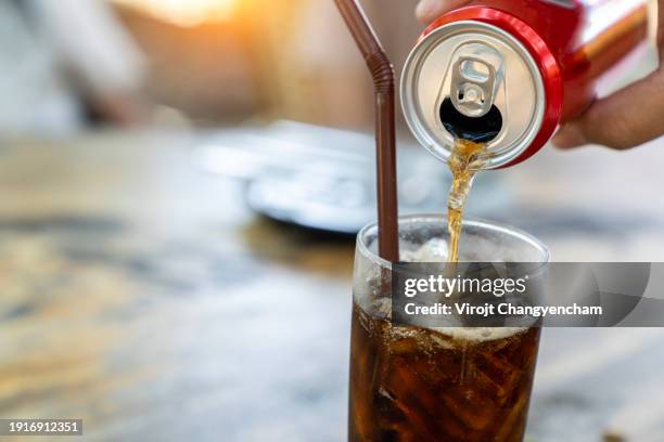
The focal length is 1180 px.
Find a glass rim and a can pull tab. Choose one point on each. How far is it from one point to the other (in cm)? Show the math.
Glass rim: at (464, 224), depth ≈ 48.4 cm
Can pull tab: at (474, 80), depth ≈ 42.1 cm
Difference in the image plane ≈ 5.2 cm
Depth difference = 48.4 - 42.1 = 6.3 cm
Straight-line distance = √(difference in the image plane² + depth difference²) = √(5.2² + 6.3²) = 8.2 cm
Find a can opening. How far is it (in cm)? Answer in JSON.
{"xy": [471, 124], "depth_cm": 43.3}
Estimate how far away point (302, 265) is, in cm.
69.4
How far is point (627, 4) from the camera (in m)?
0.492
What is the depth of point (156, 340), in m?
0.589
